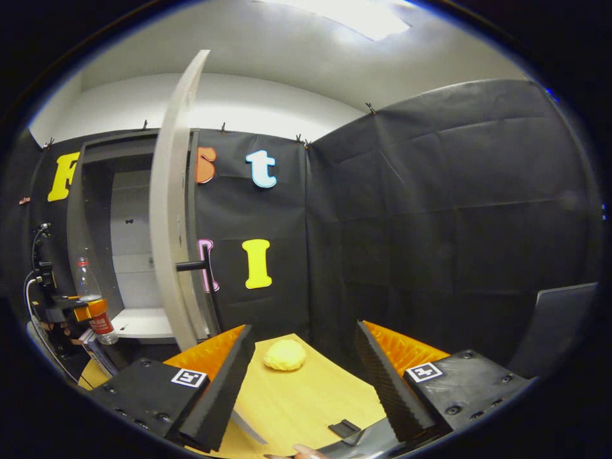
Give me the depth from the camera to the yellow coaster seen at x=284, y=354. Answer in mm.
Approximately 615 millimeters.

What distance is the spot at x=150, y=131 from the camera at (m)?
0.405 meters.

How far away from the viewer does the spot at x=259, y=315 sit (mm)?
Estimated at 1043 millimeters.

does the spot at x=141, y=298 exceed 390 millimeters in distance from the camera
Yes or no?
yes

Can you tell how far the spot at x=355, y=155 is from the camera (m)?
The camera is 1.038 meters from the spot at x=355, y=155.

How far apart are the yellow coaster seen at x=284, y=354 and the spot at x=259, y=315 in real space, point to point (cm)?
~46.9 centimeters

